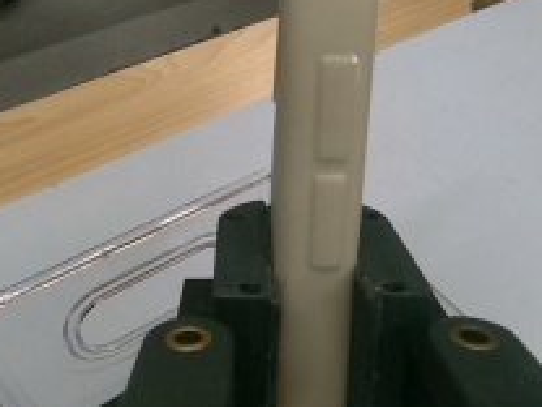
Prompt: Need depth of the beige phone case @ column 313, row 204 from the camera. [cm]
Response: 8.2 cm

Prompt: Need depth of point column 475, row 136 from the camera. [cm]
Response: 29.3 cm

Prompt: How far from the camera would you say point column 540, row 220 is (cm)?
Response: 25.5 cm

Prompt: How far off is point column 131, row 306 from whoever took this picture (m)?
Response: 0.214 m

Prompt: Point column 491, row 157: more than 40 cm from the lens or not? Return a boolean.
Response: false

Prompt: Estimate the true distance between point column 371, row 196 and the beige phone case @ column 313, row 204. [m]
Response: 0.182 m

